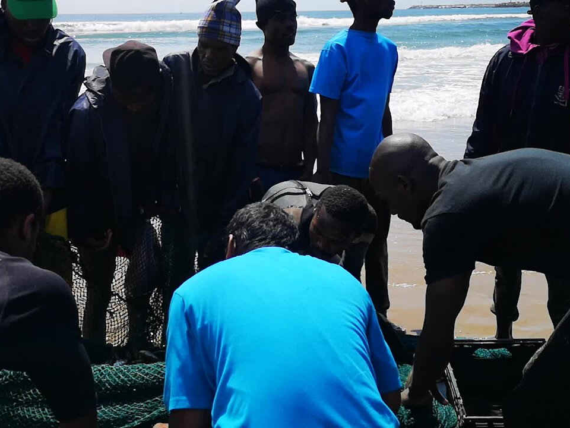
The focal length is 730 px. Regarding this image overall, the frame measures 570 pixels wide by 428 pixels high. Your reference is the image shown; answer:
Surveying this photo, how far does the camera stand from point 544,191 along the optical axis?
2.55m

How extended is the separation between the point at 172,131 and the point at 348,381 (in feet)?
7.60

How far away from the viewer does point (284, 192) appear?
3.50m

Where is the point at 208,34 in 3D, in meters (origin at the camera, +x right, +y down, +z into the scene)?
(-0.40, -0.93, 3.77)

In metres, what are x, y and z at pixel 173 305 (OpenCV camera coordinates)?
(-0.29, 0.24, 1.93)

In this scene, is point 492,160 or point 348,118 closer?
point 492,160

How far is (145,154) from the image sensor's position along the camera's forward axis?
381 cm

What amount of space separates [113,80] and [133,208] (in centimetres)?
68

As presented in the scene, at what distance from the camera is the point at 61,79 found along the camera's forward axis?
381 cm

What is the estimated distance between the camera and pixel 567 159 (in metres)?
2.68

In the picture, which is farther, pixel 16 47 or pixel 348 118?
pixel 348 118

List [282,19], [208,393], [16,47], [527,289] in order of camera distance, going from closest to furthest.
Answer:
[208,393] → [16,47] → [282,19] → [527,289]

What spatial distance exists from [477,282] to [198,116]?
2655 mm

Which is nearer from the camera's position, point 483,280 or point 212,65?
point 212,65

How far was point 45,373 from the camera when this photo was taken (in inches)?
79.3

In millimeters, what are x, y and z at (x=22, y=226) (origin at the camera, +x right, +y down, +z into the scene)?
(-753, 35, 2097)

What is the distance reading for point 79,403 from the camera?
207cm

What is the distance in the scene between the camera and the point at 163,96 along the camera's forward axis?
12.1ft

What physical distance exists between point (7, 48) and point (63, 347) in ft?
7.28

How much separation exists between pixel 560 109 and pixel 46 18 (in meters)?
2.68

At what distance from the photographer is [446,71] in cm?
1710

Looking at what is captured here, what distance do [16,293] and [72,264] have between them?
1.97 m

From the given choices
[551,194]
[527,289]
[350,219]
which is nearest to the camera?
[551,194]
